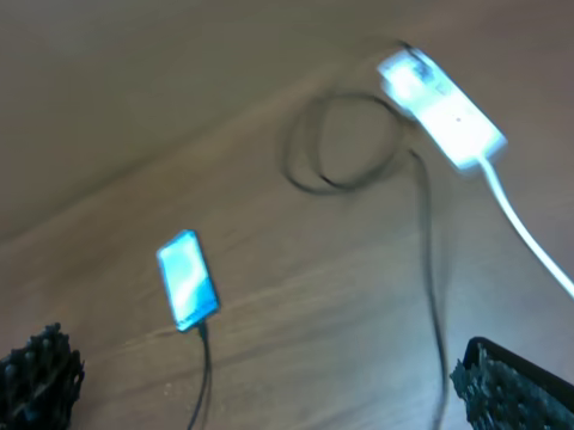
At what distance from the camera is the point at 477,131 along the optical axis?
46.9cm

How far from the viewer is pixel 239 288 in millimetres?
552

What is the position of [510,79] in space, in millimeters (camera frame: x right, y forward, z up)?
(290, 509, 177)

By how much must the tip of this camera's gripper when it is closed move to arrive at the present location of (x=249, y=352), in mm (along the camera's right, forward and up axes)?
(-46, 405, -144)

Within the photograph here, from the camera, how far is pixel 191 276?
592 millimetres

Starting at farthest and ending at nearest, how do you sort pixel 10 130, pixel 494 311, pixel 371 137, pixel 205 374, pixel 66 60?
pixel 10 130, pixel 66 60, pixel 371 137, pixel 205 374, pixel 494 311

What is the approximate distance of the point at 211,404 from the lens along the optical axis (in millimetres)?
491

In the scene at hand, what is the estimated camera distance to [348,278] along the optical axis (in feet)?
1.59

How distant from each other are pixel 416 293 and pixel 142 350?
408 millimetres

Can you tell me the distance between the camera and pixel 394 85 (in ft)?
1.73

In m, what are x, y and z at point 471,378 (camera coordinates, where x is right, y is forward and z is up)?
(0.044, 0.093, -0.039)

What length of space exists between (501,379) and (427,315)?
1.202 ft

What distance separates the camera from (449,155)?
0.48m

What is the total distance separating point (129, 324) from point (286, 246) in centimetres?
29.4

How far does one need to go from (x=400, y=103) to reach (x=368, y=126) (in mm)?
76

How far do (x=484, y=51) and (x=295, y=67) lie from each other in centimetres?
30.1

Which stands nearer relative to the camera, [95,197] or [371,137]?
[371,137]

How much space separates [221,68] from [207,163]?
16.8 centimetres

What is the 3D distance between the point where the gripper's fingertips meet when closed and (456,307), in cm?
37.3

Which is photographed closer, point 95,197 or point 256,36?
point 256,36

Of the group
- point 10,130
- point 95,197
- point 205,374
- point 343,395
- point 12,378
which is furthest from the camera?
point 95,197

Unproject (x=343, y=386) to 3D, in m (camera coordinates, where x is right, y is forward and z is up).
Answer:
(0.062, 0.430, -0.189)

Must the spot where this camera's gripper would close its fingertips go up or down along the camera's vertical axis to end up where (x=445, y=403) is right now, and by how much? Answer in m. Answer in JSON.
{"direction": "down", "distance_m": 0.149}

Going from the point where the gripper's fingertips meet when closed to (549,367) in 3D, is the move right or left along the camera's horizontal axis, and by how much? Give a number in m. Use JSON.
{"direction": "right", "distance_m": 0.242}

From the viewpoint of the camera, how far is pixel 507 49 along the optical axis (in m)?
0.53

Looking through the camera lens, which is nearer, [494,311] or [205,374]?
[494,311]

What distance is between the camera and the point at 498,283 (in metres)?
0.41
